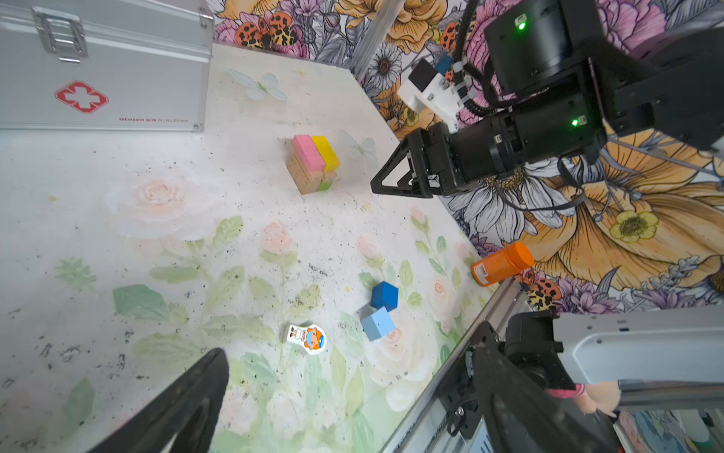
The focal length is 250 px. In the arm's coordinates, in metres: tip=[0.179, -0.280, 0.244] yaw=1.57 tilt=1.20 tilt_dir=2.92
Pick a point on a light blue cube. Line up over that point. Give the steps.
Light blue cube: pixel (378, 324)
Going straight down, the gripper lands at: (234, 412)
Error right in the picture ≈ 0.156 m
Error up in the picture ≈ 0.093 m
Picture right, in the arm's axes = (cos(yaw), sin(yaw)) = (cos(1.57), sin(1.57)) = (0.001, 1.000)
Picture up, in the arm's axes = (-sin(yaw), cos(yaw)) = (-1.000, 0.001)
Move = error right × picture right + error up × picture up = 0.156 × (0.001, 1.000) + 0.093 × (-1.000, 0.001) = (-0.093, 0.156) m
Target = tip + move = (0.179, -0.280) + (-0.093, 0.156) = (0.086, -0.124) m
Length of the move = √((-0.093)² + 0.156²) = 0.182 m
Already lined up (within 0.02 m)? 0.182 ≥ 0.02, so no
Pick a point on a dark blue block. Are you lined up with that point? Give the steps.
Dark blue block: pixel (385, 293)
Going straight down, the gripper lands at: (234, 412)
Error right in the picture ≈ 0.173 m
Error up in the picture ≈ 0.138 m
Picture right, in the arm's axes = (cos(yaw), sin(yaw)) = (cos(1.57), sin(1.57)) = (0.001, 1.000)
Picture up, in the arm's axes = (-sin(yaw), cos(yaw)) = (-1.000, 0.001)
Move = error right × picture right + error up × picture up = 0.173 × (0.001, 1.000) + 0.138 × (-1.000, 0.001) = (-0.138, 0.173) m
Target = tip + move = (0.179, -0.280) + (-0.138, 0.173) = (0.041, -0.107) m
Length of the move = √((-0.138)² + 0.173²) = 0.221 m
Lined up (within 0.02 m)? 0.221 ≥ 0.02, so no
